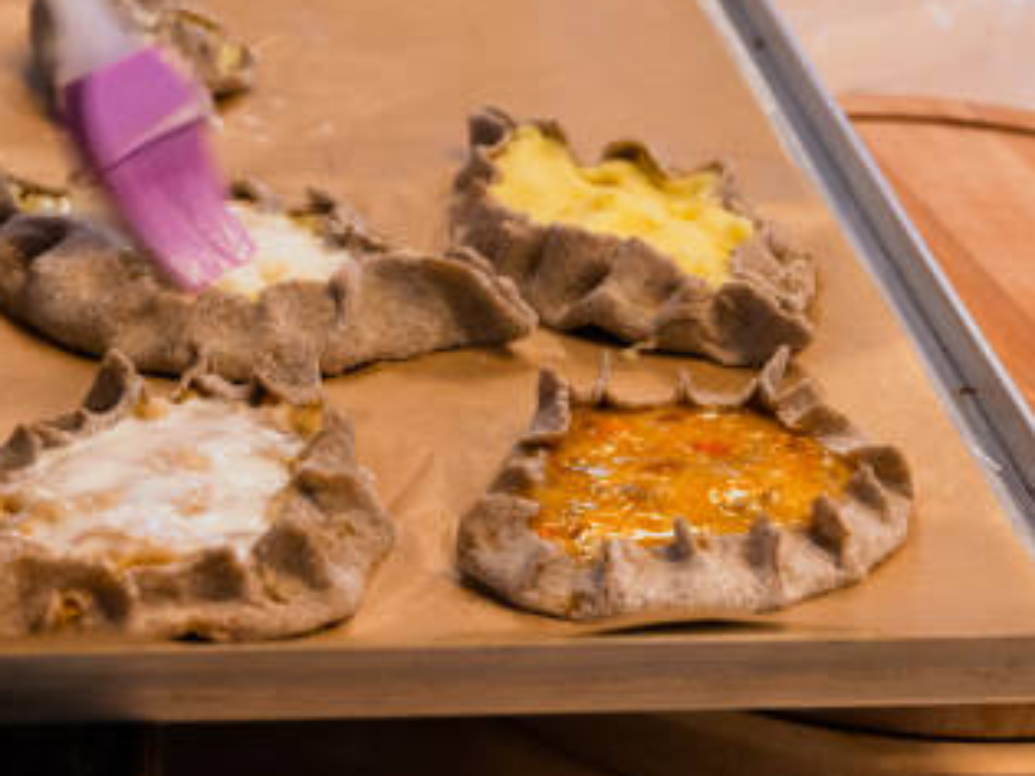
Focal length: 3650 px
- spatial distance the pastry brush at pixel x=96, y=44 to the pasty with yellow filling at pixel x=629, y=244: 0.138 m.
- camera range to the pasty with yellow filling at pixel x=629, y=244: 0.884 m.
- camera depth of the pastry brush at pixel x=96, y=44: 0.884 m.
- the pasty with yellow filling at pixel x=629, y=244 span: 0.093 m.
